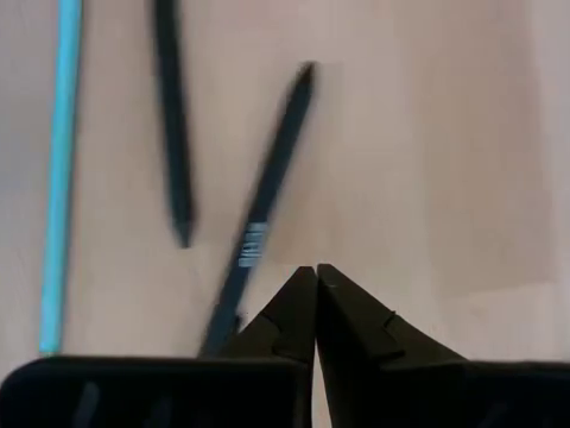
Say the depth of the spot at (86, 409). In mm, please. approx. 36 millimetres
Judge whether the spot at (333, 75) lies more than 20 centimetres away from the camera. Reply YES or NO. NO
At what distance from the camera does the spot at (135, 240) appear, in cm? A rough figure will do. approx. 16 centimetres
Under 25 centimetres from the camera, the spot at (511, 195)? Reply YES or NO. YES
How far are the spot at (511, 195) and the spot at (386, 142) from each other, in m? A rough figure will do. approx. 0.05 metres
